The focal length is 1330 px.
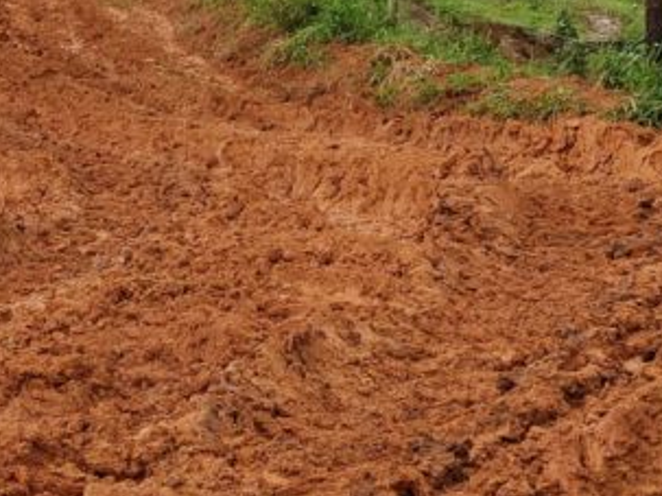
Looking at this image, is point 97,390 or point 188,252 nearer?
point 97,390

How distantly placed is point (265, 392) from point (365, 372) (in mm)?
428

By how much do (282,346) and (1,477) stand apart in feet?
3.92

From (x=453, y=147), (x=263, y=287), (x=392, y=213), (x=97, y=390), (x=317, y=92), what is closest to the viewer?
(x=97, y=390)

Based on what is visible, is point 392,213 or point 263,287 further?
point 392,213

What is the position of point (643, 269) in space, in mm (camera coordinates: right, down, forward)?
(1241, 93, 5499)

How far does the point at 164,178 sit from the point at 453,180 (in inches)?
60.9

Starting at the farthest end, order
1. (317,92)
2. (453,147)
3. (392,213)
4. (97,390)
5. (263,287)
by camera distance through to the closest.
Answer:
(317,92), (453,147), (392,213), (263,287), (97,390)

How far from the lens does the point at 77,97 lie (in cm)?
922

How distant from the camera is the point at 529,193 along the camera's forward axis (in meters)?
6.50

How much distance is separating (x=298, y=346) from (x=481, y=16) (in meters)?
8.66

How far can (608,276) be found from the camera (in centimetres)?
550

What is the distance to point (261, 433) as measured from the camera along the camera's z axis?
13.1 ft

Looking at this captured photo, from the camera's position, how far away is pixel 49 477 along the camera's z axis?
3646mm

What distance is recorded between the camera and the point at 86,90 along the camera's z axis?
9460 mm

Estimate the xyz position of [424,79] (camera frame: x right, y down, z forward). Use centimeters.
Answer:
(61, -112, 913)

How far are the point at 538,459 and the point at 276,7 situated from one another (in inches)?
319

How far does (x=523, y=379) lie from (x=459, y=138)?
153 inches

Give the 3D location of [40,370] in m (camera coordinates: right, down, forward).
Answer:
(-0.96, 0.40, 4.31)

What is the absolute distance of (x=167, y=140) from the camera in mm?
7954

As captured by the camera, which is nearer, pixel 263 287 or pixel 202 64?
pixel 263 287

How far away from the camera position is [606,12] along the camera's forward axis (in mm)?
15339

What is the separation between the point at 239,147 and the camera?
7602 mm
